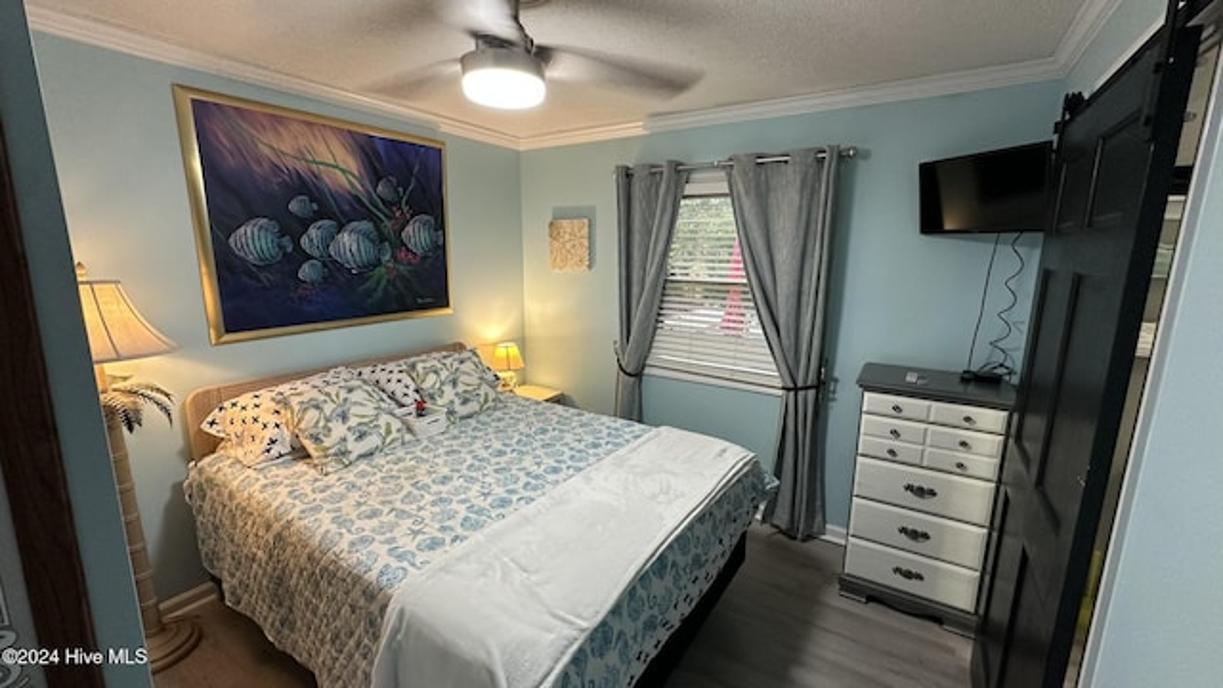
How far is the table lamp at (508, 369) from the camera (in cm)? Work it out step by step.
Edge pixels: (507, 341), (510, 390)
Actual size ~ 36.1 cm
Size in the image = sqrt((510 - 507)**2 + (390 - 341)**2) = 49 px
Focal length ~ 490 px
Distance from the camera = focal length * actual size / size in the image = 490 * 36.1 / 49 = 361.0 cm
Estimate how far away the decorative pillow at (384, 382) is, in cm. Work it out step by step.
Edge pixels: (355, 370), (423, 401)
Actual size ~ 41.0 cm
Size in the image = sqrt((423 - 355)**2 + (401 - 370)**2) = 75 px
Distance from the camera = focal length * actual size / size in the image = 490 * 41.0 / 75 = 267.9 cm
